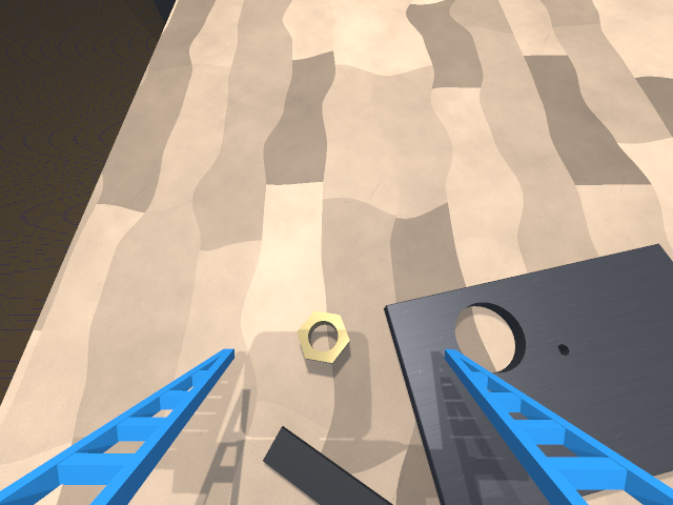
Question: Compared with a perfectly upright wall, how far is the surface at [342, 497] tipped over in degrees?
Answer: 90

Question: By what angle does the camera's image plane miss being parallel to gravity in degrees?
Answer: 66

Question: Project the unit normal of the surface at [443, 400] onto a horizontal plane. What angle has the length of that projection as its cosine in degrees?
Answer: 90

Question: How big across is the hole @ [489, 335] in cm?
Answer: 4

